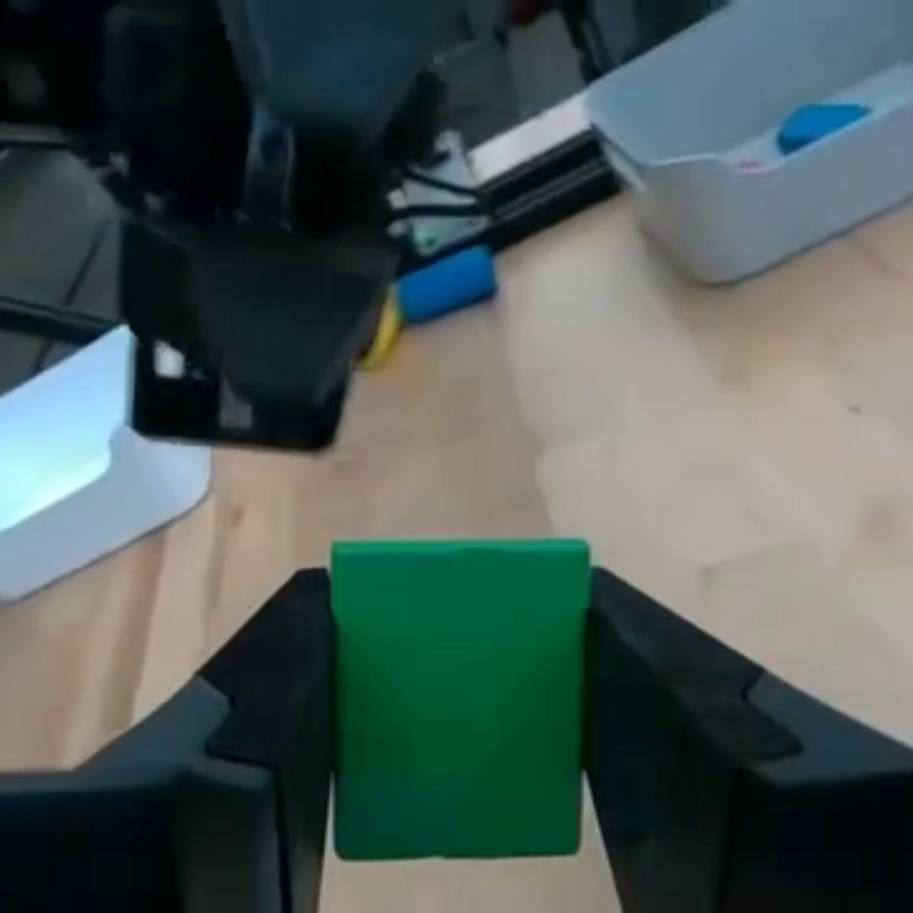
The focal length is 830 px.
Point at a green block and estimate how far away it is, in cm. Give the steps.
Position in the image: (460, 691)
Edge pixels: (461, 538), (461, 858)
Size in pixels = 858 - 538 = 320 px
Real size ≈ 3.6 cm
Distance from the camera = focal length × real size / size in pixels = 830 × 3.6 / 320 = 9.3 cm
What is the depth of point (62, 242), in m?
3.39
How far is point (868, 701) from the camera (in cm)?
25.8
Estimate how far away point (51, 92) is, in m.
0.17
